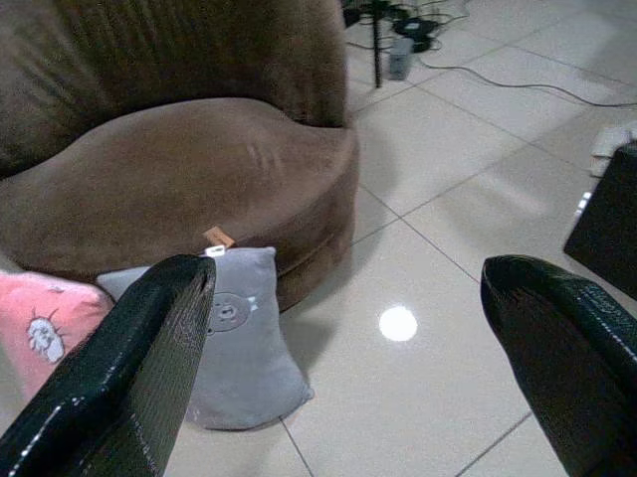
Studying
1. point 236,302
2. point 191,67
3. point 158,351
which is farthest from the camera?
point 191,67

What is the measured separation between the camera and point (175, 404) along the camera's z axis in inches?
3.08

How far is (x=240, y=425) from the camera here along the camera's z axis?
0.728 m

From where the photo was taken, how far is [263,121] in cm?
87.5

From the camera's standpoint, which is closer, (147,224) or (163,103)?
(147,224)

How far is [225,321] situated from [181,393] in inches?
21.70

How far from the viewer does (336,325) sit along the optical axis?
91.8 cm

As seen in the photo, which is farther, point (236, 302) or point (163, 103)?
point (163, 103)

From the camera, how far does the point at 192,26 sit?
907 mm

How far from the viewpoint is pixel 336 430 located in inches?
30.31

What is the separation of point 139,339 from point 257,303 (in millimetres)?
580

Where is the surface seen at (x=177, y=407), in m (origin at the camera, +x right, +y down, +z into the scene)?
(-0.027, 0.034, 0.081)

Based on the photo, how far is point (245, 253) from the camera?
0.613m

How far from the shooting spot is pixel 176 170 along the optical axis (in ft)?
2.433

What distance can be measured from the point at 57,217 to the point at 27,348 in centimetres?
21.9

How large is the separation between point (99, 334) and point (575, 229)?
3.489ft

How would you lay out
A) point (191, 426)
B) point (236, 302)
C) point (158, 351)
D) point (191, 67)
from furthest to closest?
1. point (191, 67)
2. point (191, 426)
3. point (236, 302)
4. point (158, 351)

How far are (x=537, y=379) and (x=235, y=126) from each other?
0.844m

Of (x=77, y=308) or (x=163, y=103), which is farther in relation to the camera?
(x=163, y=103)

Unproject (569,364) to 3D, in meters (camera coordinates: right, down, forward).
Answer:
(0.045, 0.023, 0.072)

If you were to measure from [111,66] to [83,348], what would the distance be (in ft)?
3.500

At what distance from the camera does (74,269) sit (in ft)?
2.193

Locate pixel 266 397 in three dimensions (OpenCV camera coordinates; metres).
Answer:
(-0.088, 0.288, 0.725)
